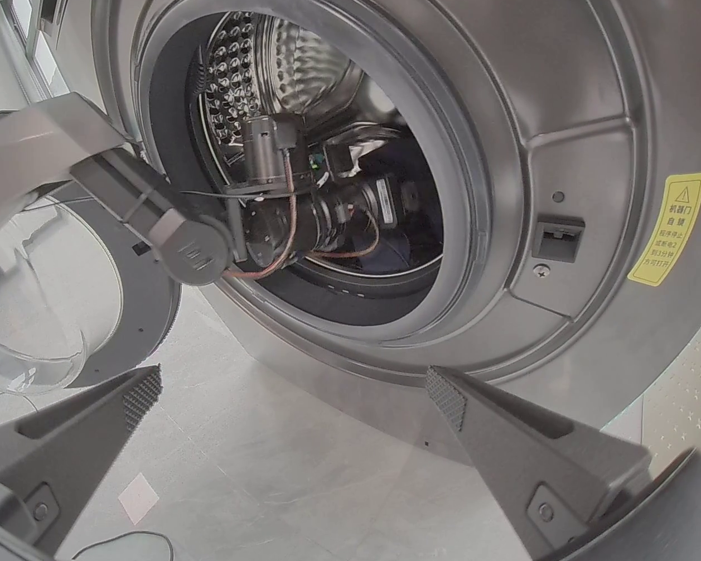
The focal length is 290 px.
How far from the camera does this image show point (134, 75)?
0.542 feet

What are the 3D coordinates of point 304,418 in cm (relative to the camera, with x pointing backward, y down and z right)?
(-56.4, 27.9, -8.2)

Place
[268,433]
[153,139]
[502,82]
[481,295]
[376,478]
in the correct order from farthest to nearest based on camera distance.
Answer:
[268,433] → [376,478] → [153,139] → [481,295] → [502,82]

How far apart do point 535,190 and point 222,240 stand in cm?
19.8

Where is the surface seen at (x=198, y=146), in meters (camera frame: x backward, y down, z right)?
(-0.274, -0.149, -0.169)

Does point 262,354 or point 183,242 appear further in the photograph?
point 262,354

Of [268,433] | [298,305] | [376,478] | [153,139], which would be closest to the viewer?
[153,139]

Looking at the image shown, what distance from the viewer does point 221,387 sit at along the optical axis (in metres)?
0.64

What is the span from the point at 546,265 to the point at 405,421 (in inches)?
13.36

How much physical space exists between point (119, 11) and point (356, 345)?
1.269ft

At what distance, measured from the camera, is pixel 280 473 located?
0.49m

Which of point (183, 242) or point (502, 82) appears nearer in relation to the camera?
point (502, 82)

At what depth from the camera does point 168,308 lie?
0.37m

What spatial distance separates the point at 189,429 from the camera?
568 millimetres

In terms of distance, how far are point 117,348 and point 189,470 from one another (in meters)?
0.34

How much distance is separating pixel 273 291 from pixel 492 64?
12.47 inches

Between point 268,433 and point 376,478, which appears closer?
point 376,478

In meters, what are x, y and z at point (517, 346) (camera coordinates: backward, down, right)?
(-0.191, 0.047, 0.113)

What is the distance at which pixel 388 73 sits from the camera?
0.10 metres

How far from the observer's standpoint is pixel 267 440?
1.768ft

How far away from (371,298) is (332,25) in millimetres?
255

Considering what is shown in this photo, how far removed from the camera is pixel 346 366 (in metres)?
0.37

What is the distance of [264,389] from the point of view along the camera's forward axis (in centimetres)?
62.5
